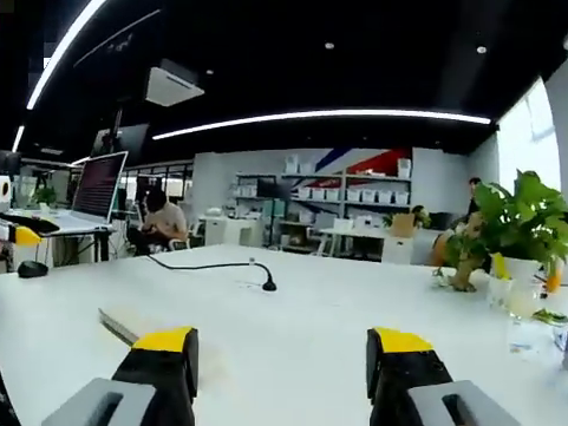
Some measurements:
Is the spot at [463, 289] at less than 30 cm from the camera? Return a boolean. False
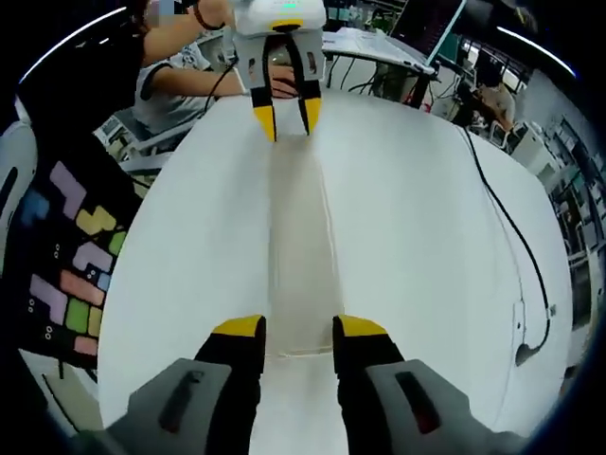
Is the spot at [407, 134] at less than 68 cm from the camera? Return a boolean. True
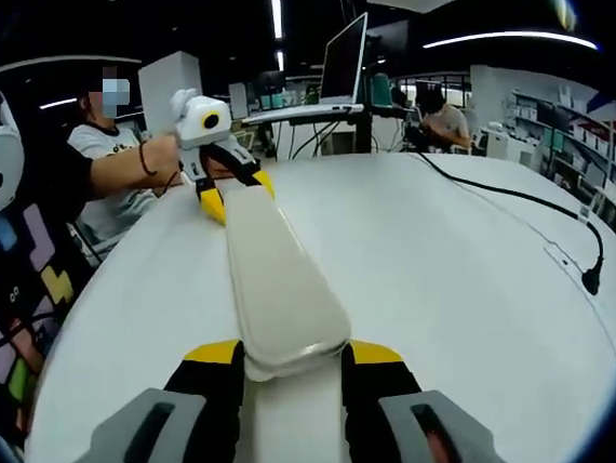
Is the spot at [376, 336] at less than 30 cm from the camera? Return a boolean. True
